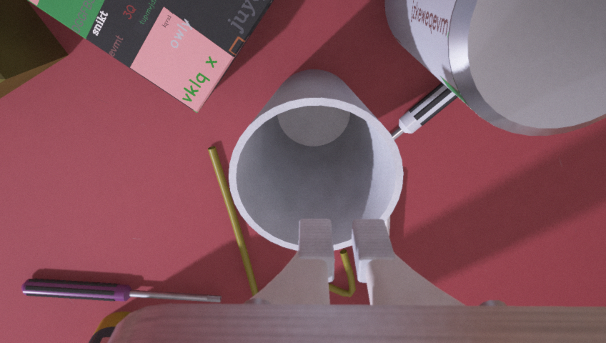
- Estimate depth: the can at column 512, row 58.
A: 4.6 inches
B: 2.2 inches
C: 19.7 inches
D: 9.6 inches
- A
- Of the spot at column 525, row 301 and the cup at column 314, row 161, which sits deeper in the scene?
A: the cup at column 314, row 161
B: the spot at column 525, row 301
- B
- I'd like to know which is nearer the camera: the spot at column 379, row 189 or the screwdriver at column 424, row 110.
A: the spot at column 379, row 189
B: the screwdriver at column 424, row 110
- A
- Tell me the distance from the viewpoint to the spot at column 243, row 171.
A: 17.3 inches
B: 7.1 inches
C: 4.6 inches
D: 11.1 inches
- B
